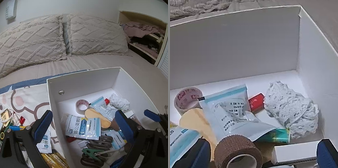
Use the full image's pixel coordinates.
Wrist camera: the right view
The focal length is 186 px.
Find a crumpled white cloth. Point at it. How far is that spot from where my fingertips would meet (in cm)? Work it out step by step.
Where the fingertips would meet: pixel (266, 145), depth ≈ 12.9 cm
Crumpled white cloth: pixel (292, 109), depth ≈ 20.4 cm
Ahead = object depth − fingertip depth = 20.4 − 12.9 = 7.5 cm
Right of the fingertips ≈ 2.9 cm
Down from the fingertips ≈ -1.9 cm
Straight-line distance = √(ahead² + right² + down²) = √(7.5² + 2.9² + (-1.9)²) = 8.3 cm
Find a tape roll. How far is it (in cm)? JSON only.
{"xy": [187, 97], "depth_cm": 24.4}
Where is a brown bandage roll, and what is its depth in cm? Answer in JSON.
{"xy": [237, 159], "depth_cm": 16.0}
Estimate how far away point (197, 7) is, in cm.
55.1
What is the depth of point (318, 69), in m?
0.198
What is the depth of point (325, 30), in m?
0.410
